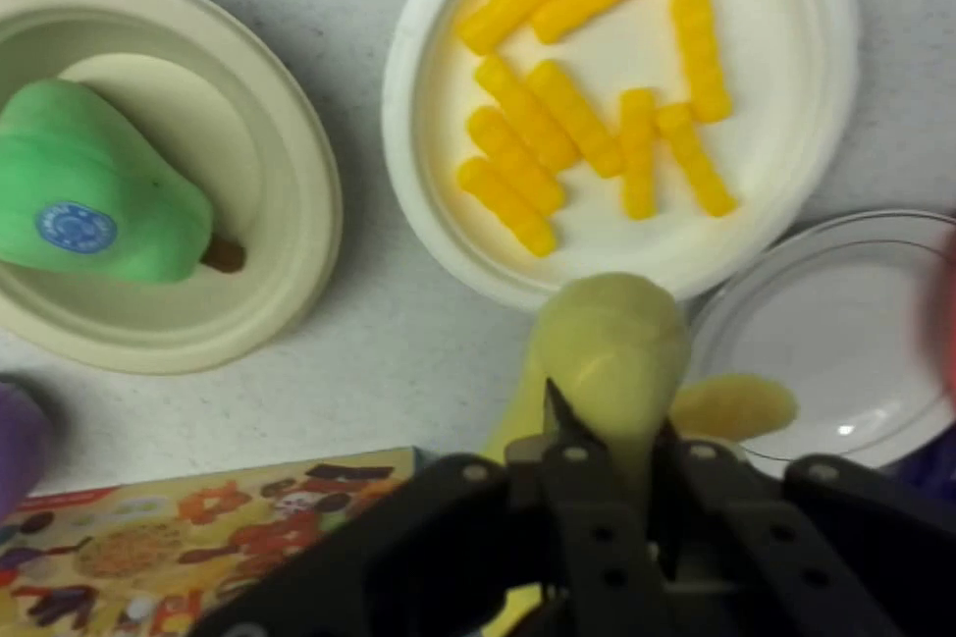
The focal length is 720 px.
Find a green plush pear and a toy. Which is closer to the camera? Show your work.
Green plush pear: at (83, 183), depth ≈ 24.1 cm
Toy: at (613, 339), depth ≈ 14.5 cm
Comparison: 14.5 < 24.1
Answer: toy
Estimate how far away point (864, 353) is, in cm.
35.2
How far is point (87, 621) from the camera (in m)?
0.304
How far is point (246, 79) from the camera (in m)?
0.242
